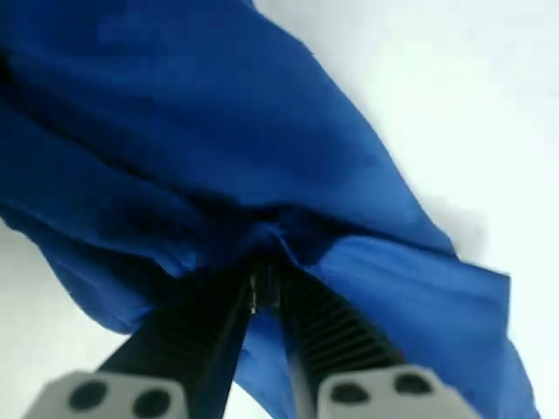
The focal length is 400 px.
I want to know how far the surface at (458, 290) is from the camera. Spell it out.
six inches

Who is nearer to the camera, the surface at (156, 80) or the surface at (403, 61)?
the surface at (156, 80)

How far does the surface at (518, 44) lie from the point of view of this shot? Spell it out.
six inches

the depth at the surface at (240, 22)? Spell it out.
five inches

Give the depth of the surface at (242, 14) relative to the camera. Spell it out.
five inches

Estimate depth: the surface at (373, 388). Spell it out.
three inches

